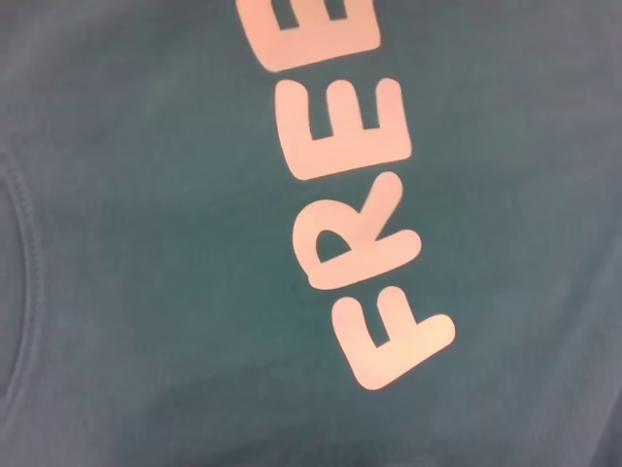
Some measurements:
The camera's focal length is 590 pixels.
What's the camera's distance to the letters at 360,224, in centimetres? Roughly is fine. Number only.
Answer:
21
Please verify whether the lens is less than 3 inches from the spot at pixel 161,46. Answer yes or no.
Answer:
No
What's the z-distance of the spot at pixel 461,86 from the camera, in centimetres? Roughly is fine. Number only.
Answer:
24
